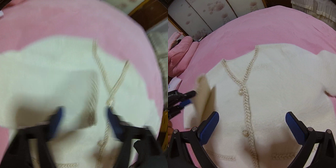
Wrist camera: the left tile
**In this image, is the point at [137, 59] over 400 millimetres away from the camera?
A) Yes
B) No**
B

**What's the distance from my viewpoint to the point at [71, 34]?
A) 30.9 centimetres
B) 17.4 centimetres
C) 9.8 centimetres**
B

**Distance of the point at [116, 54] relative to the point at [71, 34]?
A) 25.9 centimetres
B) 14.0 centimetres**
B

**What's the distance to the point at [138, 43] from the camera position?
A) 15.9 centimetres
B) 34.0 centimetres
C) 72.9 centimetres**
B

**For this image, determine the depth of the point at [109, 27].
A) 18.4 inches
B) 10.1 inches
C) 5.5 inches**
B

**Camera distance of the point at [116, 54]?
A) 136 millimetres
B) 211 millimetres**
B

